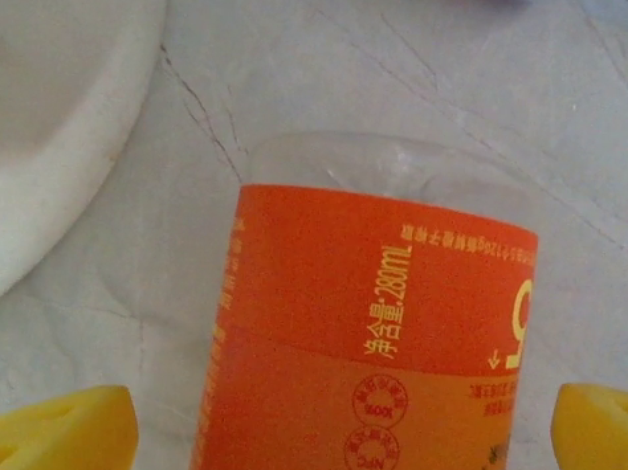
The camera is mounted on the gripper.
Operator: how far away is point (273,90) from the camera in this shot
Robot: 144 mm
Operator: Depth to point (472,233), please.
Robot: 77 mm
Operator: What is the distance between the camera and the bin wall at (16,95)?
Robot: 89 mm
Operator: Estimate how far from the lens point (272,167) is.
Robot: 141 mm
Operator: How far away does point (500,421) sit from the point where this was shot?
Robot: 82 mm
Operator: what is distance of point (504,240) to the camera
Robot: 80 mm
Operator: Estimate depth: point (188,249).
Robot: 139 mm
